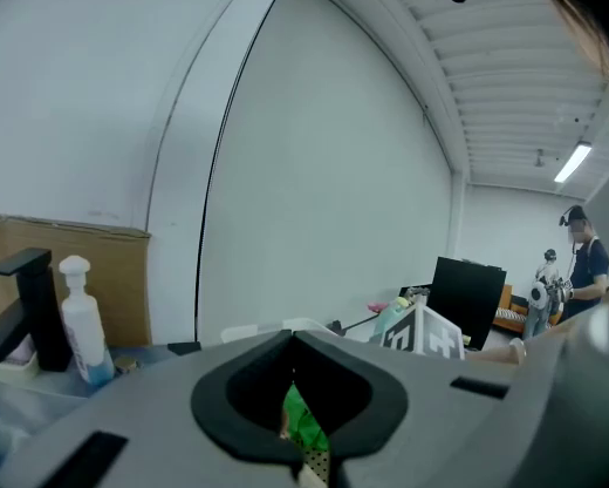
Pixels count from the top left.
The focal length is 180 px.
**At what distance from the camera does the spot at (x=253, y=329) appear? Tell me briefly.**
It's 36.3 cm away.

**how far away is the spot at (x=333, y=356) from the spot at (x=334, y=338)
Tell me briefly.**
Around 2.0 cm.

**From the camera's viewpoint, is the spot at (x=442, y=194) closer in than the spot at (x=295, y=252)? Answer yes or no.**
No

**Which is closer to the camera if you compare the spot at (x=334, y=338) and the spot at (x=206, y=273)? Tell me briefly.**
It looks like the spot at (x=334, y=338) is nearer.

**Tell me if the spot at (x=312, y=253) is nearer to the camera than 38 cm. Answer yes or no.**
No

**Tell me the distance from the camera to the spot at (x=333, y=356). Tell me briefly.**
7.3 cm from the camera.

